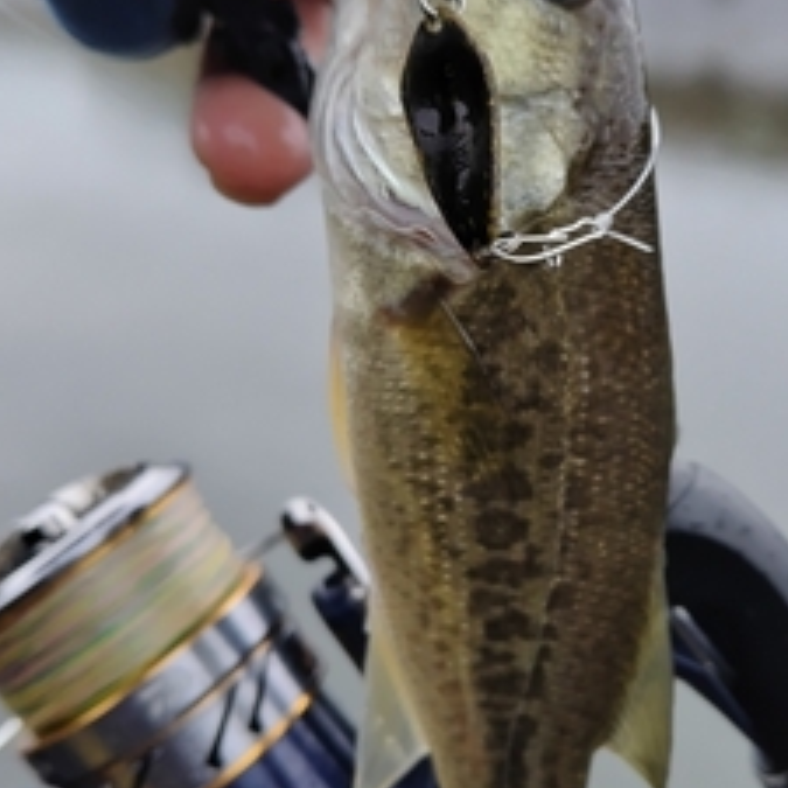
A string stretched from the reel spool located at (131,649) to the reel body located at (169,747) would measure 0.017m.
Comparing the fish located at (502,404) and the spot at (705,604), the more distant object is the spot at (705,604).
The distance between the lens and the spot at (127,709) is 0.271m.
